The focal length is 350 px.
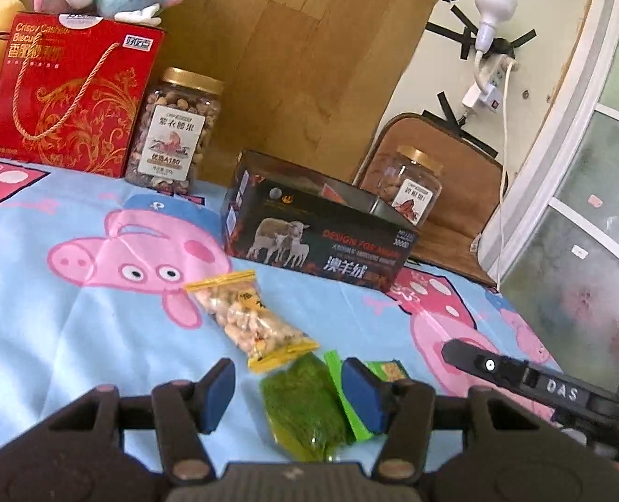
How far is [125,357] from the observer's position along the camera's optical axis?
0.572ft

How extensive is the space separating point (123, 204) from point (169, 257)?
0.102m

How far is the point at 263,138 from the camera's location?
0.548 m

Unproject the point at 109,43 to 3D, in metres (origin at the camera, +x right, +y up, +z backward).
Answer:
(-0.220, 0.244, -0.293)

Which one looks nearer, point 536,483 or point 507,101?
point 536,483

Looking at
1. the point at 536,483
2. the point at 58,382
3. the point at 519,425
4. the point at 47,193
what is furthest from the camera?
the point at 47,193

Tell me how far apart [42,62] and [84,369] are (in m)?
0.366

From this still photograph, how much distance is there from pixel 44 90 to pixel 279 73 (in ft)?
1.131

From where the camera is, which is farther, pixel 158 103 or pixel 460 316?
pixel 460 316

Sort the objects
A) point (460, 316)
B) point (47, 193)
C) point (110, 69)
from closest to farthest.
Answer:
point (47, 193) < point (110, 69) < point (460, 316)

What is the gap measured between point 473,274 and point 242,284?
553 millimetres

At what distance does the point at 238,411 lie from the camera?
0.180 m

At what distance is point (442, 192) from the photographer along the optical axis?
67.8 cm

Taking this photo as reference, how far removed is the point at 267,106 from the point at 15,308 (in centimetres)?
46.8

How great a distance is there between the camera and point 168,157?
1.255 feet

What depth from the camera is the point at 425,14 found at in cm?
48.9

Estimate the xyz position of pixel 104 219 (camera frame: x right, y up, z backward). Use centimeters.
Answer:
(-19.0, 3.3, -28.3)

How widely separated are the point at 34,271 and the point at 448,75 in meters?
0.689

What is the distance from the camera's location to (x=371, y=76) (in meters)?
0.536

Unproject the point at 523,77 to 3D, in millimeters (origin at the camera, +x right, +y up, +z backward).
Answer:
(482, 402, -600)

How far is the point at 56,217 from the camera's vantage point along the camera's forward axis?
25.2 cm

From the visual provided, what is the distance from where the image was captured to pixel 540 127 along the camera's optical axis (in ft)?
2.209

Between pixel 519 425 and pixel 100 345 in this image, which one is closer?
pixel 519 425
